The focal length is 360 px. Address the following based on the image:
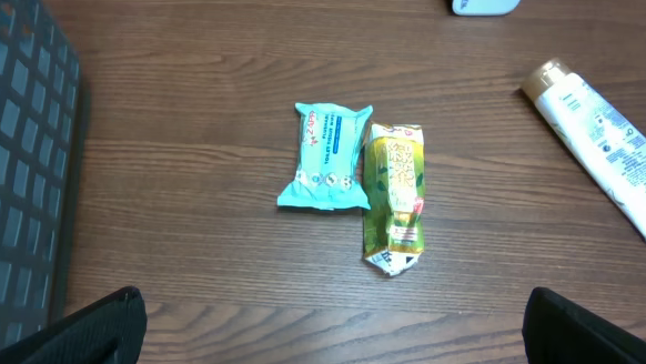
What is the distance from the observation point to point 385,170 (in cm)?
32.9

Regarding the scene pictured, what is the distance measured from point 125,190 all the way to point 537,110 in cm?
46.2

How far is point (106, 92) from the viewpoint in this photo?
16.21 inches

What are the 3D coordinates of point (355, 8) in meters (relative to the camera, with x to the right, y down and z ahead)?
(0.044, -0.230, 0.474)

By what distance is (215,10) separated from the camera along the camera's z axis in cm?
46.7

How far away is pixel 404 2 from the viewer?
0.481 m

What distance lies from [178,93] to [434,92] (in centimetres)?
29.7

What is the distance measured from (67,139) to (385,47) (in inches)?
14.11

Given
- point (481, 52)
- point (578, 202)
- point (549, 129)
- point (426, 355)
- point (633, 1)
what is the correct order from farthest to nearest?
point (633, 1) > point (481, 52) > point (549, 129) > point (578, 202) > point (426, 355)

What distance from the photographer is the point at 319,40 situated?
0.450 meters

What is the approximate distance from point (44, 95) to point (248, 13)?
259 millimetres

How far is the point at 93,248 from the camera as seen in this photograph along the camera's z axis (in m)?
0.342

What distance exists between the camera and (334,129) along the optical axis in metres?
0.364

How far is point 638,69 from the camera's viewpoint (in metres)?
0.443

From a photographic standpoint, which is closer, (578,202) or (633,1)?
(578,202)

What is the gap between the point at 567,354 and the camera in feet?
0.233

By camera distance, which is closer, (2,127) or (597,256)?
(2,127)

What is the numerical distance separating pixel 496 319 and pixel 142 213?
0.349 meters

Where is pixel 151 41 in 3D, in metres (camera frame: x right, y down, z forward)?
(-0.211, -0.173, 0.443)

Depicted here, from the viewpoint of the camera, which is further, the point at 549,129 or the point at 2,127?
the point at 549,129

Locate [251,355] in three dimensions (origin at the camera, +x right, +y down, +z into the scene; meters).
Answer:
(-0.061, 0.148, 0.308)

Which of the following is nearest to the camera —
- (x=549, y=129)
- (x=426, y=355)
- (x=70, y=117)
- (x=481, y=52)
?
(x=426, y=355)

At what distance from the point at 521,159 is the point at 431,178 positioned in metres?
0.105
